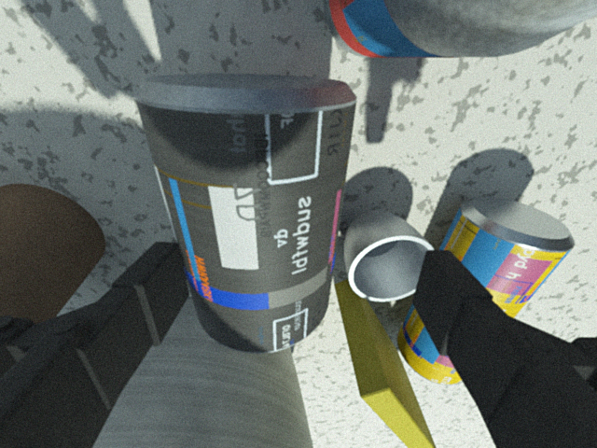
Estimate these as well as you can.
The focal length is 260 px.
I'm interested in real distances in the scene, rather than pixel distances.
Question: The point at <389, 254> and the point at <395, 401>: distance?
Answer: 84 mm

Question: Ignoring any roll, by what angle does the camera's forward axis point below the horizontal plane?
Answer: 57°

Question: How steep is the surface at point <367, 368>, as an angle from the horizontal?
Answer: 90°

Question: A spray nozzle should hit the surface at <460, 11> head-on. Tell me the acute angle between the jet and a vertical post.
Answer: 70°

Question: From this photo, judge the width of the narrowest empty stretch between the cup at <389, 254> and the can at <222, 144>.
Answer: 10 mm

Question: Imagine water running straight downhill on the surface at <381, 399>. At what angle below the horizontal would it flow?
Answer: 0°

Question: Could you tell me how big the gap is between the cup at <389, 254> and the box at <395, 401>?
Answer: 17 mm

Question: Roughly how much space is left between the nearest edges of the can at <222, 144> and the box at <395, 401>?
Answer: 34 mm

